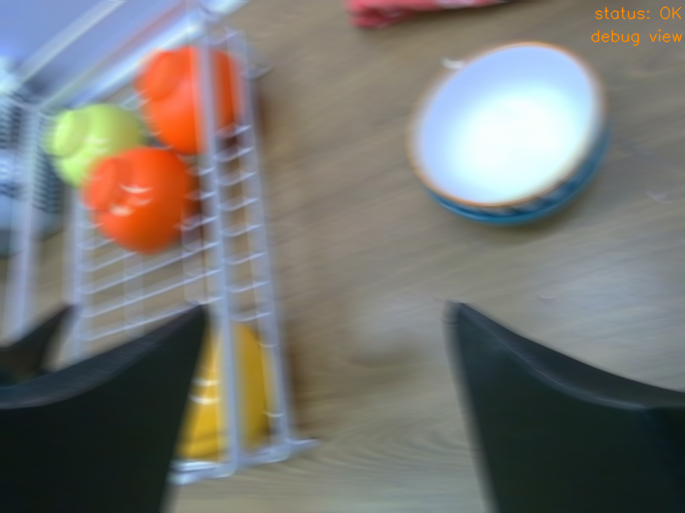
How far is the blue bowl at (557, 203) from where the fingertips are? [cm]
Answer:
17.9
